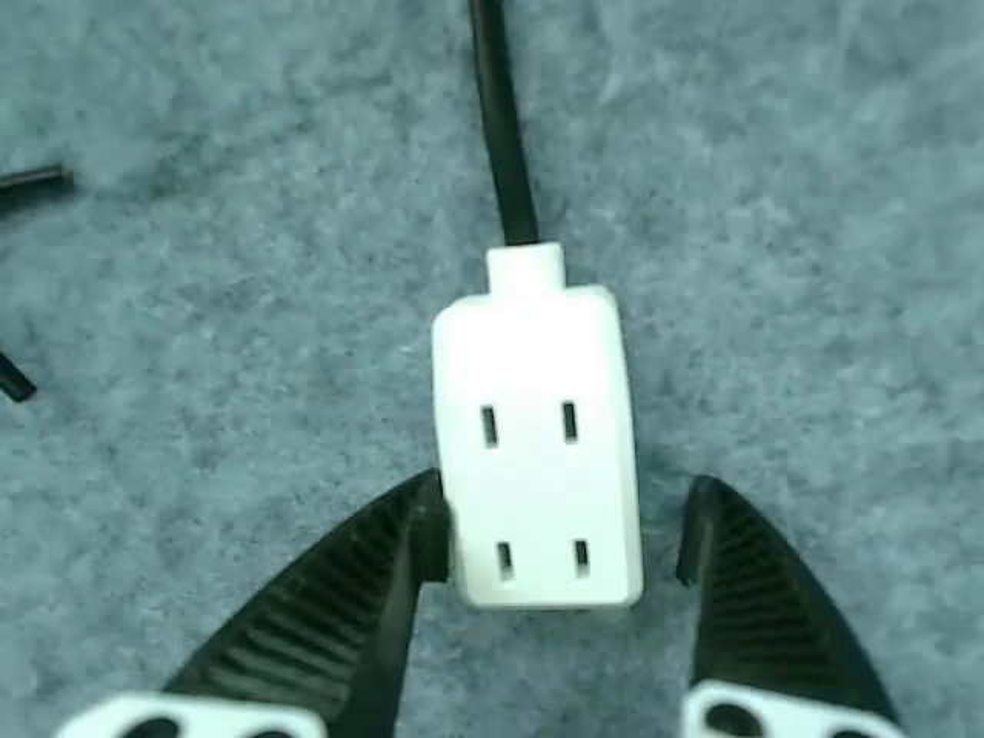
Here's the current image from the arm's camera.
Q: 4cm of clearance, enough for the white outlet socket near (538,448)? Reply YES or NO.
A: YES
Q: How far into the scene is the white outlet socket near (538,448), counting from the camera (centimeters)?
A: I'd estimate 10.4cm.
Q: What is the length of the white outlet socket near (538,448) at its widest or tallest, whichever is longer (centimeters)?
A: I'd put the white outlet socket near (538,448) at 5.7cm.
